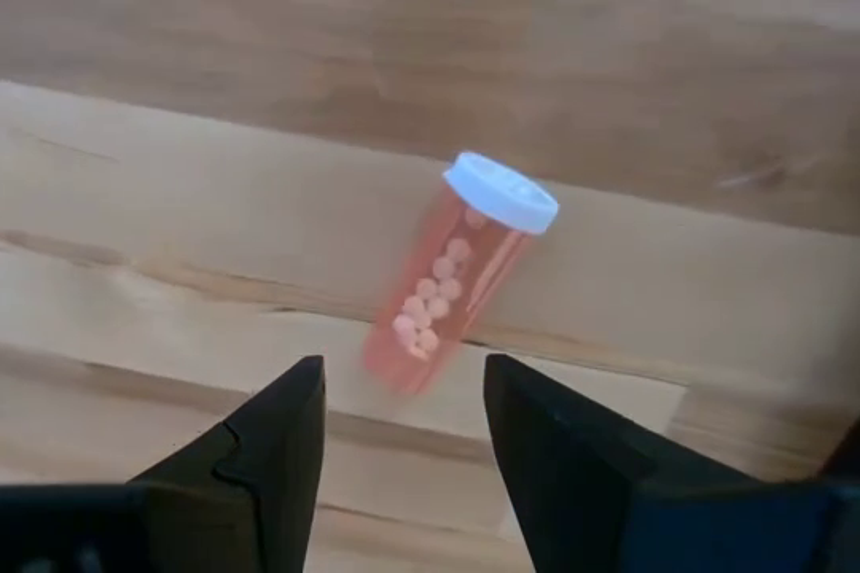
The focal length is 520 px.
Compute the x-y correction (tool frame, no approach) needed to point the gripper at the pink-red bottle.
0.016 metres to the right, then 0.008 metres up

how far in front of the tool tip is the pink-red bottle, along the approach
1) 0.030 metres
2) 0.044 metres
2) 0.044 metres

